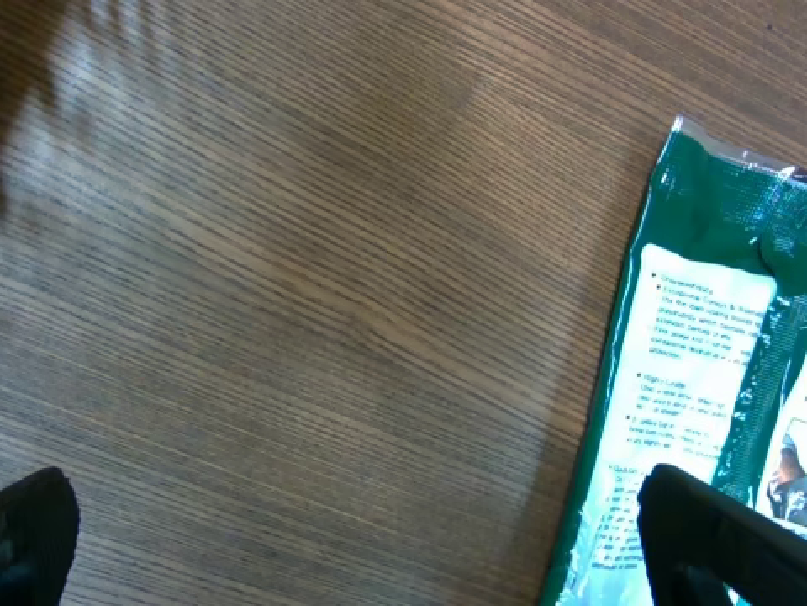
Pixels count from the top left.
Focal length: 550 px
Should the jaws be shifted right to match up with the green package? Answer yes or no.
Yes.

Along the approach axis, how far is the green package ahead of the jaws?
3.9 inches.

